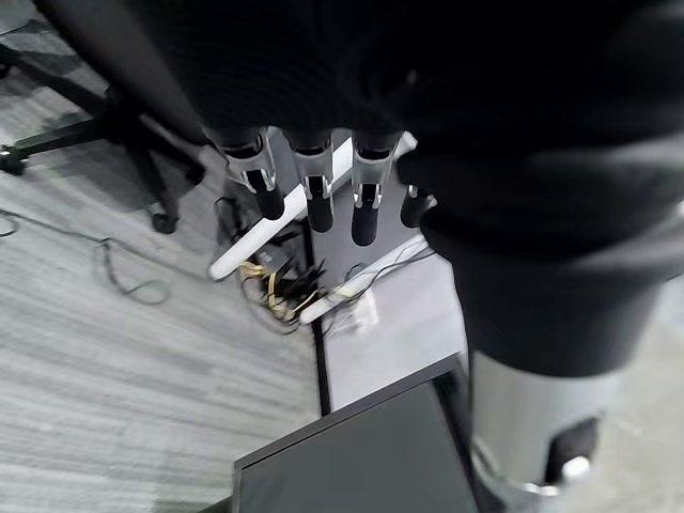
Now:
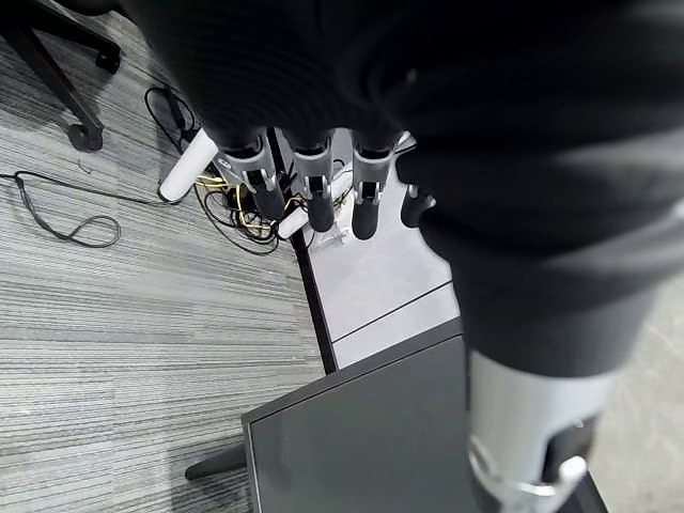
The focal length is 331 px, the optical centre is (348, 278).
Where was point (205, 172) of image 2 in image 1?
[248, 261]
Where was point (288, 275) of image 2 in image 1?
[302, 356]
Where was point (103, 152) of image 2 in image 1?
[174, 235]
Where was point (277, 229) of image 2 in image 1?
[299, 314]
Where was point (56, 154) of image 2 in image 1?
[138, 231]
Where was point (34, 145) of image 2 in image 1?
[124, 223]
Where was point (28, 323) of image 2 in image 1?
[75, 353]
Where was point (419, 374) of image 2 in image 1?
[393, 408]
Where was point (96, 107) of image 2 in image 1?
[178, 204]
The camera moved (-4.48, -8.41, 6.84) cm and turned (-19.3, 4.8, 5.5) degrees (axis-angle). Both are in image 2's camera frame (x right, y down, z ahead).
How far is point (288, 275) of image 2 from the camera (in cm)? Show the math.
Match in image 1: (302, 356)
Lens distortion: small
Without the rotation = (302, 356) rotated by (19.3, -4.8, -5.5) degrees = (277, 249)
Shift in y = 249 - 275 = -26 px
Pixels from centre = 249 - 278 = -29 px
Depth = (focal length * move down - pixels from centre * move ahead) / shift = (331 * (-8.41) - (-29) * 6.84) / (-26) = (-2783.71 - (-198.36)) / (-26) = -2585.35 / (-26) = 99.4 cm
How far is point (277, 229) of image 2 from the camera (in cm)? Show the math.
Match in image 1: (299, 314)
Lens distortion: small
Without the rotation = (299, 314) rotated by (19.3, -4.8, -5.5) degrees = (267, 207)
Shift in y = 207 - 229 = -22 px
Pixels from centre = 207 - 278 = -71 px
Depth = (focal length * move down - pixels from centre * move ahead) / shift = (331 * (-8.41) - (-71) * 6.84) / (-22) = (-2783.71 - (-485.64)) / (-22) = -2298.07 / (-22) = 104.5 cm
